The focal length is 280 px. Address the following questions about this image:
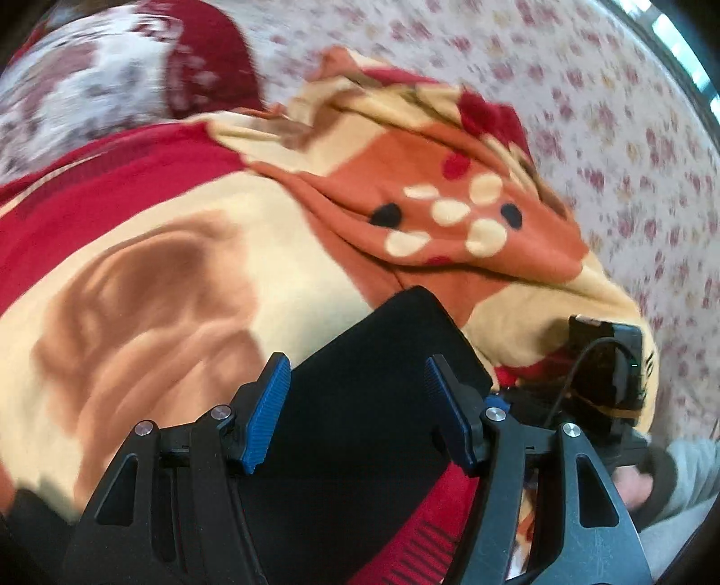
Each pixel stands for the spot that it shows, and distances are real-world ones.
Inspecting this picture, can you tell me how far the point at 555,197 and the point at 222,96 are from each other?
0.415 metres

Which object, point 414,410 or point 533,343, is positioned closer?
point 414,410

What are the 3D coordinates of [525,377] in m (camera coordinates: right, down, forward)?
(0.172, 0.085, 0.234)

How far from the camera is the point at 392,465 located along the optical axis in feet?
0.488

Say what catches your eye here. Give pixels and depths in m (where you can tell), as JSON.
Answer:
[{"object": "orange blanket", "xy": [450, 189], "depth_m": 0.238}, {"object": "floral sheet", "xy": [630, 135]}, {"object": "black pants", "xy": [383, 356], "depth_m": 0.179}]

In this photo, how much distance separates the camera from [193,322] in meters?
0.145

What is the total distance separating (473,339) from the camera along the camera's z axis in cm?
24.3

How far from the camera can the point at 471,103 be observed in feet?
0.714

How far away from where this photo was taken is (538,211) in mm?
219

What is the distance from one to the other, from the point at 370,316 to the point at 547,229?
0.634ft

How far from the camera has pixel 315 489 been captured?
125mm

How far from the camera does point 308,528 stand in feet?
0.365

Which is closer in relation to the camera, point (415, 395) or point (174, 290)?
point (174, 290)

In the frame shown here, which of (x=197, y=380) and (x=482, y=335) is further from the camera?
(x=482, y=335)

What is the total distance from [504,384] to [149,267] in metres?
0.321

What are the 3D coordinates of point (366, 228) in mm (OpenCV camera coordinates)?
(8, -55, 227)

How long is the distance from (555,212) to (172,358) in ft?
1.169

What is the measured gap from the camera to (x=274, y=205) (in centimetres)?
20.8
